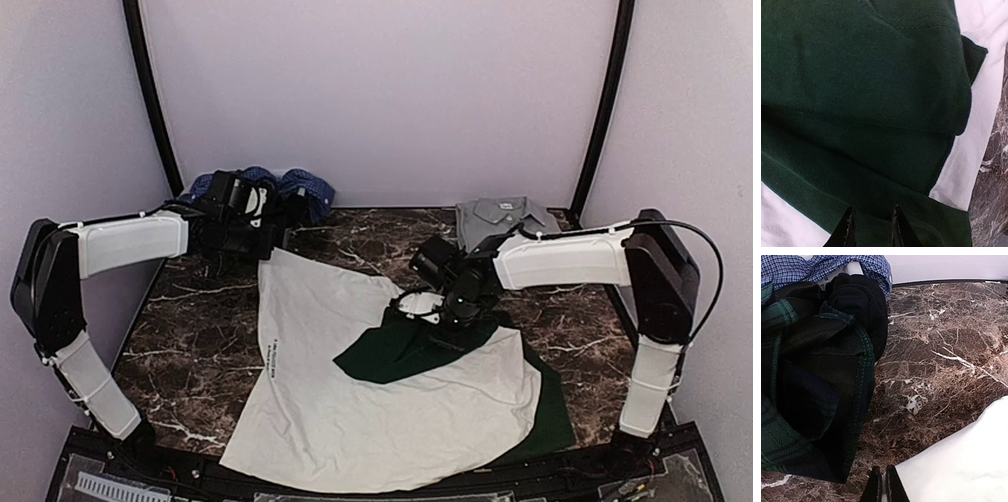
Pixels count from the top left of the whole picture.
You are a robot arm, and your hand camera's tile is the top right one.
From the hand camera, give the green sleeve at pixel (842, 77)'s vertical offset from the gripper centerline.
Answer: 0.07 m up
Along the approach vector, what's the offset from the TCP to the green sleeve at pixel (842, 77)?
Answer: 0.02 m
